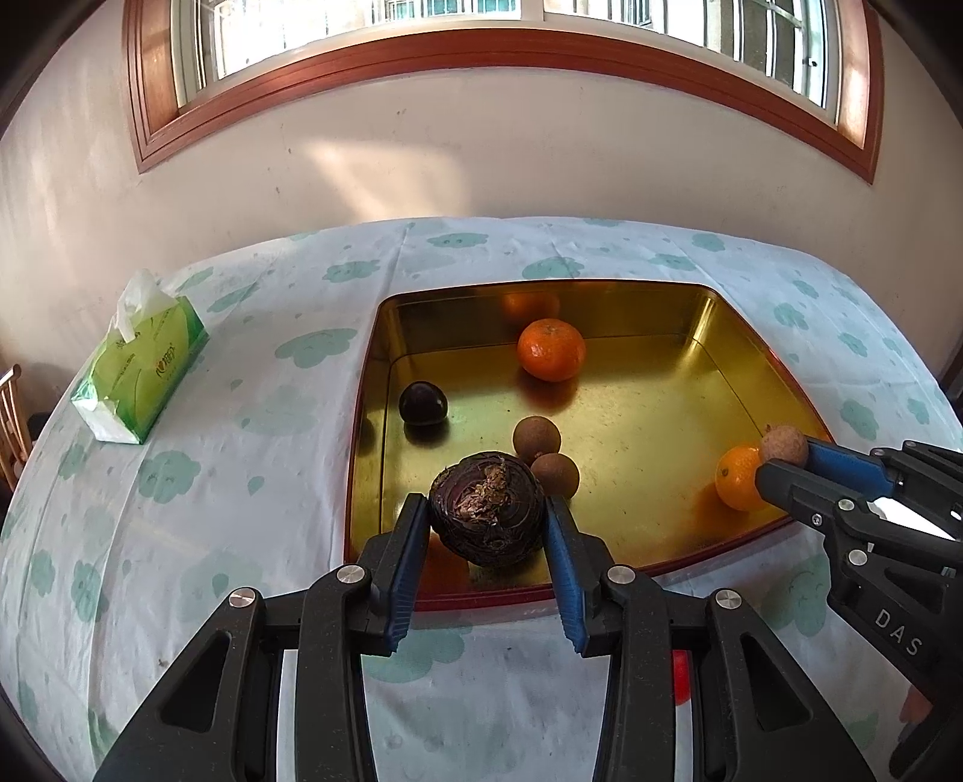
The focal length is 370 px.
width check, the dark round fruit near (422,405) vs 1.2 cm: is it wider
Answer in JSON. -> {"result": true}
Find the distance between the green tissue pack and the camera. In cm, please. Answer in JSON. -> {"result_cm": 22.8}
